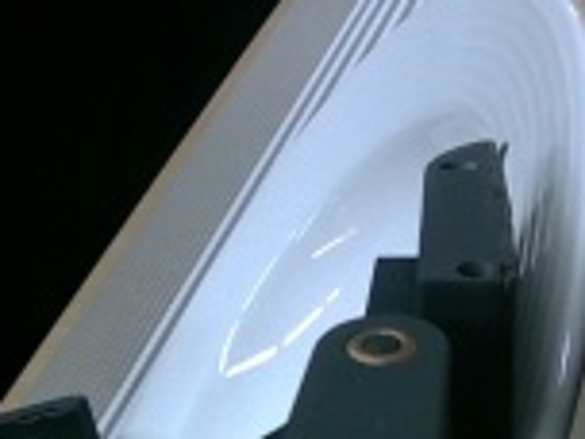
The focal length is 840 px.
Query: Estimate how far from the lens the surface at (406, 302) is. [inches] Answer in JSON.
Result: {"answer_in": 3.4}
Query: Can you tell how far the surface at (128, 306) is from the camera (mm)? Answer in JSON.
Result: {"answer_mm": 532}
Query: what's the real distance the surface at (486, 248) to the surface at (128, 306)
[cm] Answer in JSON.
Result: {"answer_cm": 46.8}
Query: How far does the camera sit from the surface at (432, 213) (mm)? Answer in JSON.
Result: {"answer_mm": 88}
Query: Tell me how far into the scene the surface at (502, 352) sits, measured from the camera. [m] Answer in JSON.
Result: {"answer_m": 0.076}
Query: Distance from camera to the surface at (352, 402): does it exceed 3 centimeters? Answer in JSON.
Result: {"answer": true}
